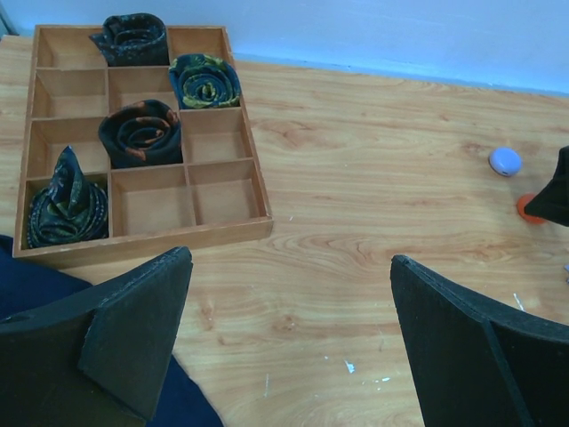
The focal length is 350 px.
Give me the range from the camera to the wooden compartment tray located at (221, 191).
Roughly 453 mm
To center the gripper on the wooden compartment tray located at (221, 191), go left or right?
Left
